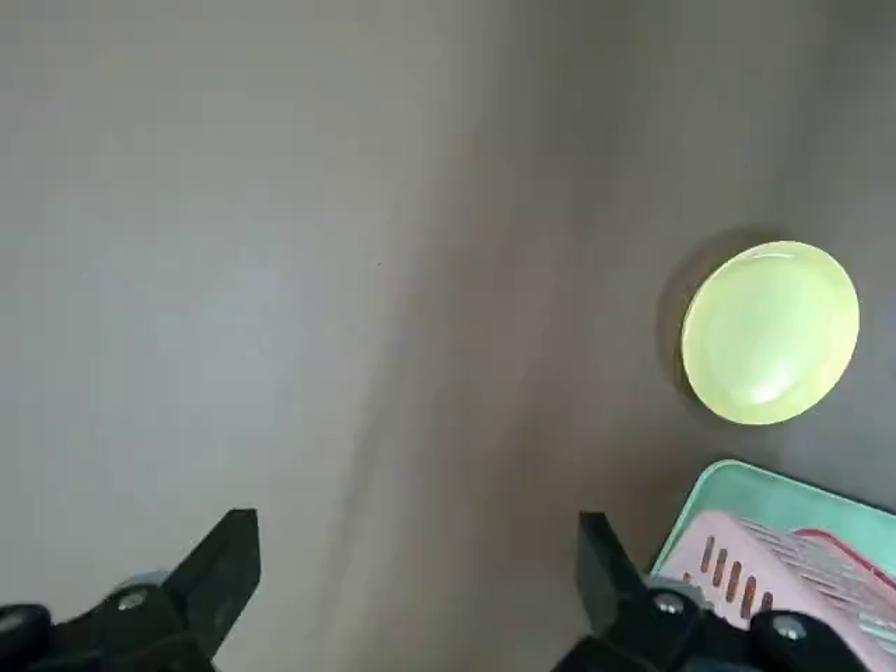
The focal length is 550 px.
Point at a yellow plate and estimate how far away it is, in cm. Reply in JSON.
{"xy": [770, 332], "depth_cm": 54.8}
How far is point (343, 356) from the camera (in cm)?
51.1
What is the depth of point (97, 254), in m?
0.47
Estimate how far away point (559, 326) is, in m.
0.53
